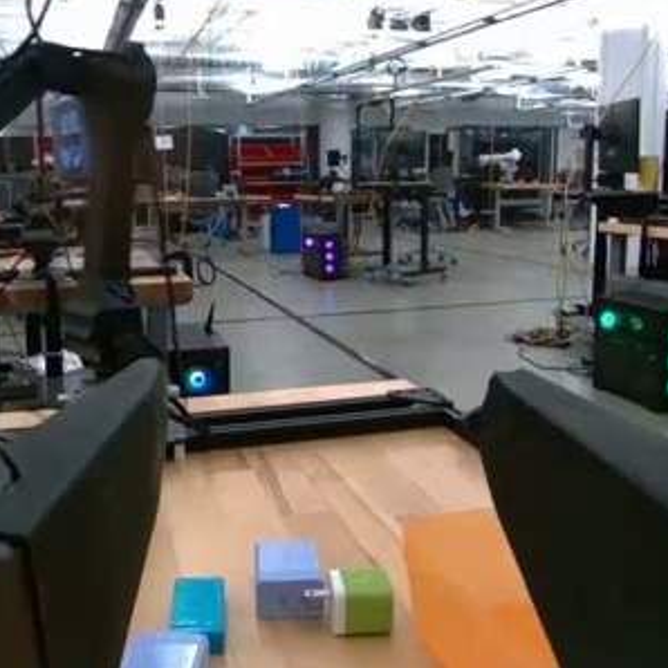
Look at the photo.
Would lifting the blue block at (198, 606) straight up in the picture leave it on the right side of the image?

no

If the arm must grab whichever item is horizontally nearer the left edge of the image, which does it take, the blue block at (198, 606) or the green block at (362, 592)?

the blue block

